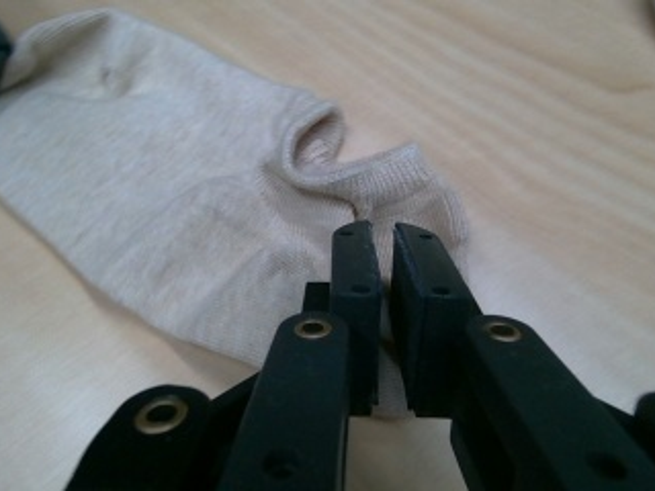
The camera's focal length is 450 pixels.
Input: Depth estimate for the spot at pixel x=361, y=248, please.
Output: 88 millimeters
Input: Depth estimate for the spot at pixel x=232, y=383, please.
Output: 91 millimeters
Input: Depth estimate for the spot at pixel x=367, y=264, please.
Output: 82 millimeters
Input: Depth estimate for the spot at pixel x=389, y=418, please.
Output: 96 millimeters
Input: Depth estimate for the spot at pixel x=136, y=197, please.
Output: 114 millimeters
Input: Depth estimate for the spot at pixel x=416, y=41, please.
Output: 160 millimeters
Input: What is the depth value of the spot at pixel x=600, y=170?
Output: 130 millimeters
